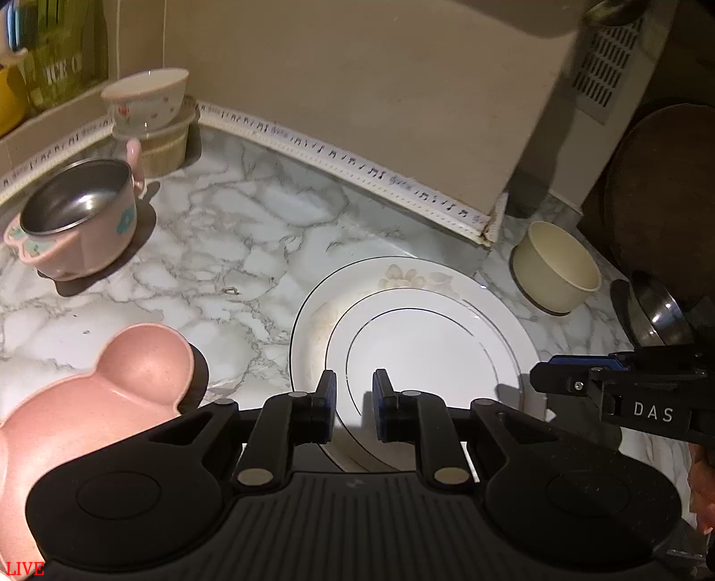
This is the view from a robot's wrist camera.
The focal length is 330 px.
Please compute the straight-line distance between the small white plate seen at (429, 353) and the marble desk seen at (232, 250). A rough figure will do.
Approx. 204 millimeters.
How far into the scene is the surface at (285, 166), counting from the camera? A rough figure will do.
Approx. 359 millimeters.
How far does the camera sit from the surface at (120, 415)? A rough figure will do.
Approx. 173 millimeters.
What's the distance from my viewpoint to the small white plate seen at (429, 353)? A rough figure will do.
Approx. 260 millimeters.
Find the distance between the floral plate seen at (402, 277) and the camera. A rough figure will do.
Approx. 293 millimeters.
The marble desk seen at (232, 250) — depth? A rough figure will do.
Approx. 307 millimeters.
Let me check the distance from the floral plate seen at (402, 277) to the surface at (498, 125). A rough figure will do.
Approx. 160 millimeters.
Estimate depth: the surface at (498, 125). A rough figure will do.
Approx. 245 millimeters.
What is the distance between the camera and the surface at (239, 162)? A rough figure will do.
Approx. 388 millimeters.
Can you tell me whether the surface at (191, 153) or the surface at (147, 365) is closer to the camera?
The surface at (147, 365).
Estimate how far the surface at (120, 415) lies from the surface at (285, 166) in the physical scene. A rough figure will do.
Approx. 302 millimeters.
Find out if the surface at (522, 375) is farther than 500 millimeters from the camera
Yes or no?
No.
